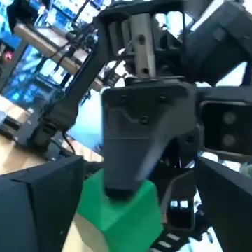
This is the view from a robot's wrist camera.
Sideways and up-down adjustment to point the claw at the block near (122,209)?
left: 8 mm / down: 9 mm
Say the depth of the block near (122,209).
95 mm
